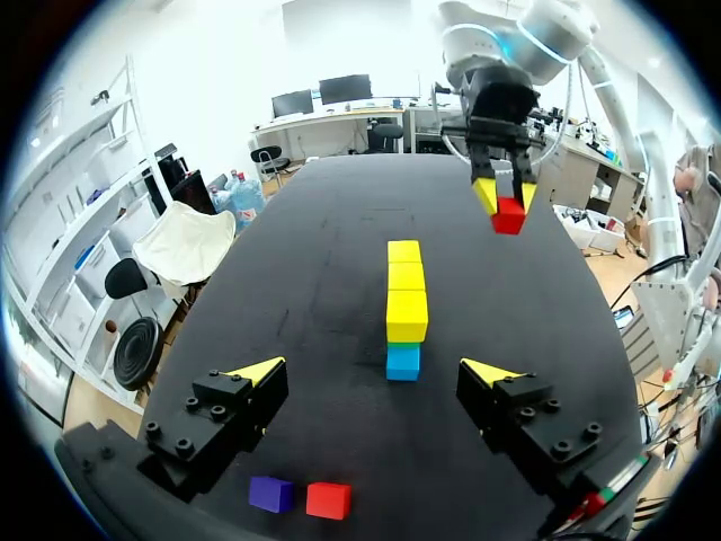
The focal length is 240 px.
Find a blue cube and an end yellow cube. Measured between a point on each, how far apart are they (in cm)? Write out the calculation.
Blue cube: pixel (403, 357), depth ≈ 20.8 cm
End yellow cube: pixel (401, 250), depth ≈ 22.7 cm
Gap in the image plane ≈ 10.0 cm
Depth gap = 22.7 - 20.8 = 1.9 cm
Distance = √(gap in the image plane² + depth gap²) = √(10.0² + 1.9²) = 10.2 cm
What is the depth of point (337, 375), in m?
0.231
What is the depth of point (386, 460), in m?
0.166
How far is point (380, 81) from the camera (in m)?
2.177
